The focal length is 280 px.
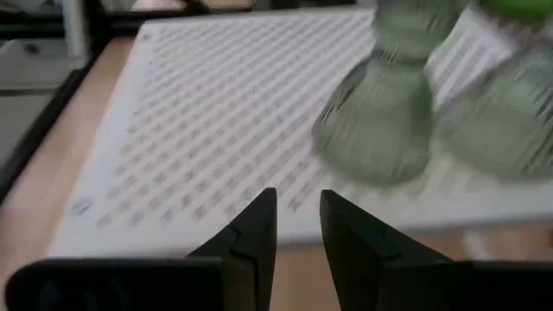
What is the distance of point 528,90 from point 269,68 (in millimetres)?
158

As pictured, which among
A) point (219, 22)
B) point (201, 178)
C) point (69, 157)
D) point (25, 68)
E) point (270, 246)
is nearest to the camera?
point (270, 246)

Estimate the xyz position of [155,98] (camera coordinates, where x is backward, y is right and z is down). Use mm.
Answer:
(-200, -86, -41)

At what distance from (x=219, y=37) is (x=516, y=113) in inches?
8.72

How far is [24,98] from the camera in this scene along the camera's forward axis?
1.432 ft

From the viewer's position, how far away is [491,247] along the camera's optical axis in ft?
0.923

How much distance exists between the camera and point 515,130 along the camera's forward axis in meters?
0.143

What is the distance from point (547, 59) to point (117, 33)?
64.4 centimetres

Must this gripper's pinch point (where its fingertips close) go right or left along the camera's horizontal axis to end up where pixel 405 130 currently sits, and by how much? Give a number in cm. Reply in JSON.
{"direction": "right", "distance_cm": 5.8}

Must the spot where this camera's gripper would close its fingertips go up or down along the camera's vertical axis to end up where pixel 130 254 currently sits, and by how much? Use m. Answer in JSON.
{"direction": "down", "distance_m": 0.028}

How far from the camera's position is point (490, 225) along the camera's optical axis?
140mm

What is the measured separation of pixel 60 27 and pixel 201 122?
0.573 metres

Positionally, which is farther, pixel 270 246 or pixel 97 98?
pixel 97 98

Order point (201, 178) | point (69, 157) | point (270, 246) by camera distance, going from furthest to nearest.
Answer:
1. point (69, 157)
2. point (201, 178)
3. point (270, 246)

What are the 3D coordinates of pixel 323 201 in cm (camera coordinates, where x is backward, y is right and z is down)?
(-10.2, 1.8, 1.7)

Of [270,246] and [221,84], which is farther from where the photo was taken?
[221,84]

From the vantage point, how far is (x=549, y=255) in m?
0.276

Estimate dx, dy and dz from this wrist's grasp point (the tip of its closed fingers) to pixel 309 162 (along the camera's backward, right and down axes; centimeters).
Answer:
(-5.3, 0.9, -1.4)

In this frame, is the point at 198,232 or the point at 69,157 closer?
the point at 198,232

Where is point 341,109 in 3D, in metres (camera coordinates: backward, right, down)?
(-0.156, 0.037, -0.026)

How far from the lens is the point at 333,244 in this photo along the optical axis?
8.8 cm

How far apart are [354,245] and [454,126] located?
133 millimetres

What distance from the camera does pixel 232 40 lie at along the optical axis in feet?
0.812

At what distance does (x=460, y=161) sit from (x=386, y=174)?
4.6 cm

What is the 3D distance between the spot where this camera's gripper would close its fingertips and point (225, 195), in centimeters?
5.4

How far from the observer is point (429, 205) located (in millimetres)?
142

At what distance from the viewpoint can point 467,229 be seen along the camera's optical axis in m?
0.140
